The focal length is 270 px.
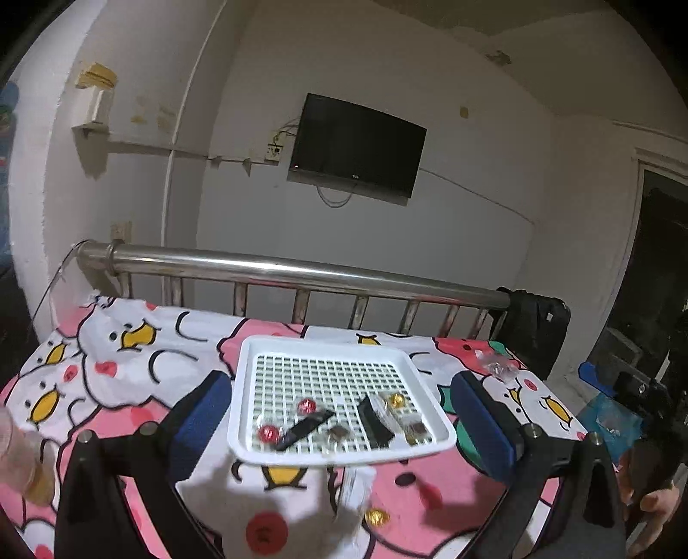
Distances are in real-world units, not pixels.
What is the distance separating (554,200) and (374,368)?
2.477 metres

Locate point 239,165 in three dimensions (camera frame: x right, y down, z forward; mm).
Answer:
(-570, -746, 1302)

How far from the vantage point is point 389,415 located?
0.361 metres

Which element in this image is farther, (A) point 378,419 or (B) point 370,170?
(B) point 370,170

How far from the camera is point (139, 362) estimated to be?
330mm

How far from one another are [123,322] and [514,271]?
104.93 inches

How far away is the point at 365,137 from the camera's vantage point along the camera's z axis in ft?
4.270

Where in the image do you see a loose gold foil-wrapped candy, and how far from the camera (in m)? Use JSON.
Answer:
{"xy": [377, 516], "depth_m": 0.219}

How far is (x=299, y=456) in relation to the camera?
26.1cm

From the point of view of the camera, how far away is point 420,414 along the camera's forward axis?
399mm

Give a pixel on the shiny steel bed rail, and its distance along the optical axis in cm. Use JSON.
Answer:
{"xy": [301, 271], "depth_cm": 54.0}

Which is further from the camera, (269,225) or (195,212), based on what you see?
(269,225)

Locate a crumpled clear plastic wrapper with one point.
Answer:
[499, 368]

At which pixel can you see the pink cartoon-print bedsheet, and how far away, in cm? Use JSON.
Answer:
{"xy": [129, 379], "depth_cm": 29.8}

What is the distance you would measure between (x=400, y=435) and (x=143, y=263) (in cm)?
56.1

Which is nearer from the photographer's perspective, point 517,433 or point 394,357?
point 517,433

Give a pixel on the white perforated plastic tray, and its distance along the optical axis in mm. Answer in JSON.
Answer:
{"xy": [250, 370], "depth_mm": 399}

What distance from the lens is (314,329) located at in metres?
0.585

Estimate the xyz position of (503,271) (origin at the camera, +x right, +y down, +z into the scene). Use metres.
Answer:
(1.462, -0.220, 2.032)

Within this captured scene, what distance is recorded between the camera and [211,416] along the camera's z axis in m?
0.088

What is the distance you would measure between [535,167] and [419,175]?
4.244ft

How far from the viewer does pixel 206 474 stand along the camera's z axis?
0.227m

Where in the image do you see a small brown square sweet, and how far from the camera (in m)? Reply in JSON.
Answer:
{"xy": [338, 432], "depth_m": 0.315}
